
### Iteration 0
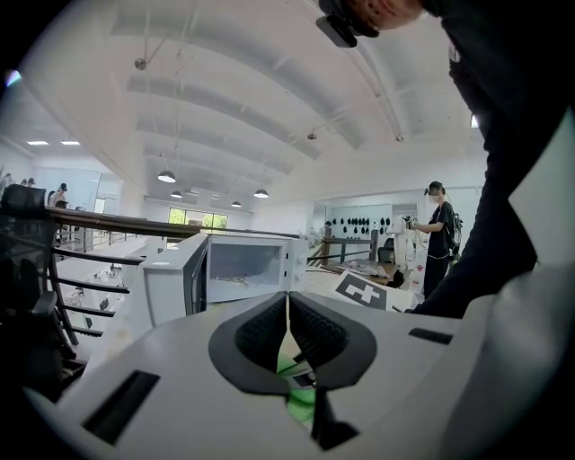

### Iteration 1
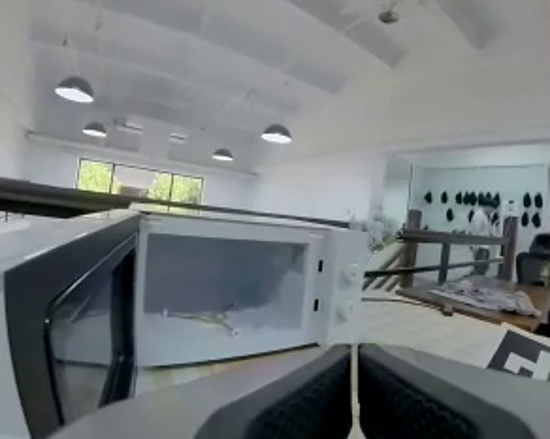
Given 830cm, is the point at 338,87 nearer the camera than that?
Yep
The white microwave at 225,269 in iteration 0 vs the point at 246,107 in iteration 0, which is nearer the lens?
The white microwave at 225,269 in iteration 0
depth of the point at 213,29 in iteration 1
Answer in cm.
367cm
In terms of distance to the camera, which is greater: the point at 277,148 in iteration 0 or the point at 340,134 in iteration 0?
The point at 277,148 in iteration 0
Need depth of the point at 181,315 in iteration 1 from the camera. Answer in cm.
59cm
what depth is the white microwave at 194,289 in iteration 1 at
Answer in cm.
64cm
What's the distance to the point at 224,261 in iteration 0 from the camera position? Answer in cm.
60cm
